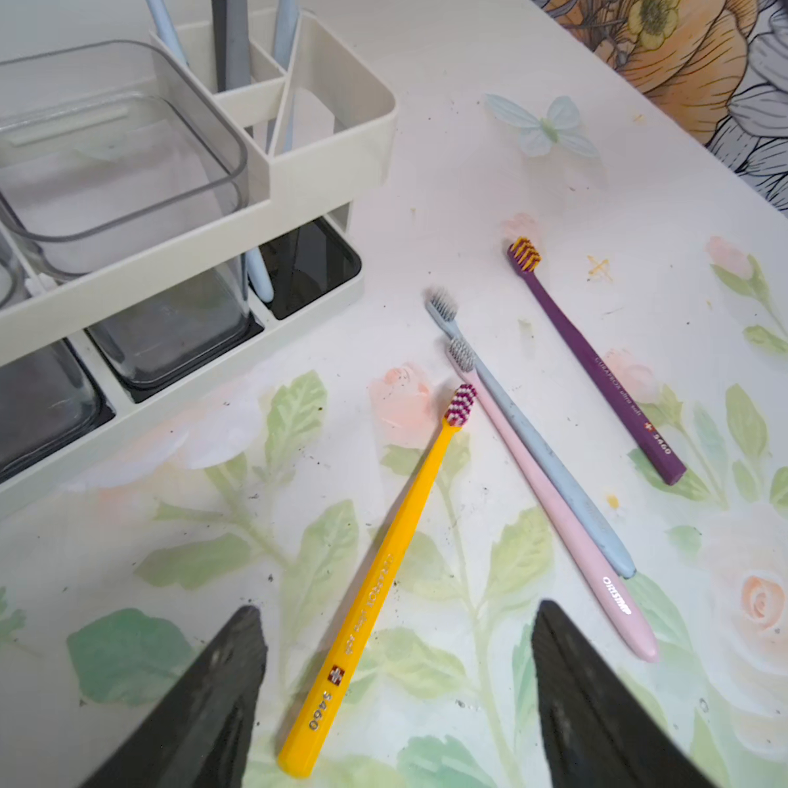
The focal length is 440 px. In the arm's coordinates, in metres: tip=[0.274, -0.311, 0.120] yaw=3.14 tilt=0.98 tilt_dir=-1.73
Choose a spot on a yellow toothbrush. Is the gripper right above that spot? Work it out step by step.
Yellow toothbrush: pixel (379, 581)
Where the gripper would land: (347, 633)
Error right in the image ≈ 0.013 m
Error up in the image ≈ 0.019 m
Image right, in the arm's axes = (cos(yaw), sin(yaw)) = (cos(3.14), sin(3.14)) = (-1.000, 0.002)
Image up, in the arm's axes = (-sin(yaw), cos(yaw)) = (-0.002, -1.000)
Move = error right × image right + error up × image up = 0.013 × (-1.000, 0.002) + 0.019 × (-0.002, -1.000) = (-0.013, -0.019) m
Goal = tip + move = (0.274, -0.311) + (-0.013, -0.019) = (0.261, -0.330) m
Distance to move = √((-0.013)² + (-0.019)²) = 0.023 m
Lined up (within 0.02 m)? 0.023 ≥ 0.02, so no
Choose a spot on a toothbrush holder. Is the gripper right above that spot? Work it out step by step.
Toothbrush holder: pixel (331, 171)
Where the gripper would land: (347, 633)
Error right in the image ≈ -0.024 m
Error up in the image ≈ 0.153 m
Image right, in the arm's axes = (cos(yaw), sin(yaw)) = (cos(3.14), sin(3.14)) = (-1.000, 0.002)
Image up, in the arm's axes = (-sin(yaw), cos(yaw)) = (-0.002, -1.000)
Move = error right × image right + error up × image up = -0.024 × (-1.000, 0.002) + 0.153 × (-0.002, -1.000) = (0.024, -0.153) m
Goal = tip + move = (0.274, -0.311) + (0.024, -0.153) = (0.298, -0.464) m
Distance to move = √(0.024² + (-0.153)²) = 0.155 m
Lined up (within 0.02 m)? 0.155 ≥ 0.02, so no
